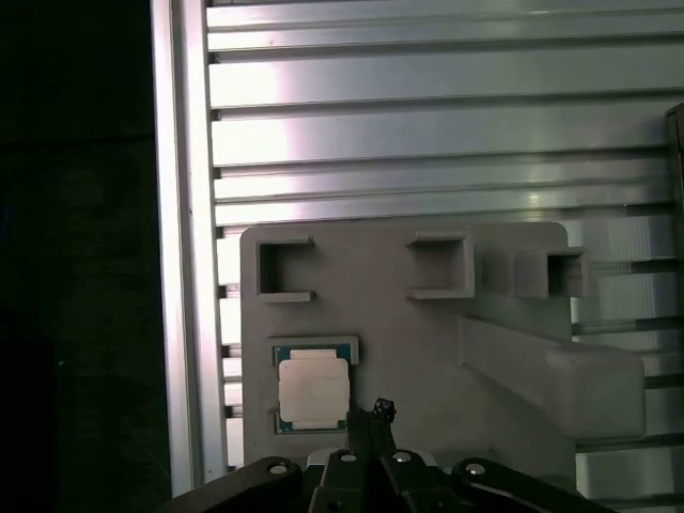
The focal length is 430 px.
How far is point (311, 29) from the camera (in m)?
0.29
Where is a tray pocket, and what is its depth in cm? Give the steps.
Position in the image: (313, 388)
Edges: (314, 336), (316, 429)
Size in pixels = sqrt((316 - 314)**2 + (429 - 336)**2) = 93 px
Real size ~ 5.8 cm
Depth = focal length * real size / size in pixels = 430 * 5.8 / 93 = 26.8 cm
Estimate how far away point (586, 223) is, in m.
0.29
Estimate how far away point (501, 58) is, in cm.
29.0
